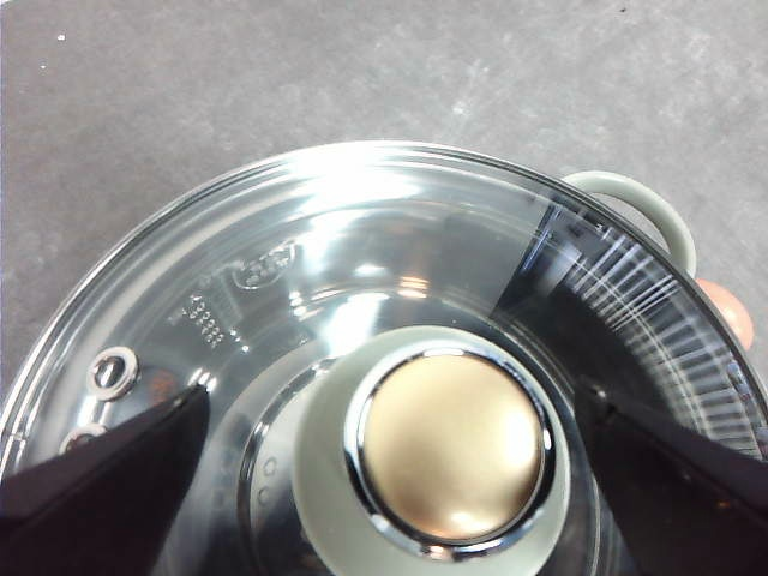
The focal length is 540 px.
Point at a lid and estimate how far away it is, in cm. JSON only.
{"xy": [246, 293], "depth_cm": 21.5}
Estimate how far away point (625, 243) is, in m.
0.21
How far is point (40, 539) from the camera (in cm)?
7.7
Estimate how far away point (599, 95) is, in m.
0.41
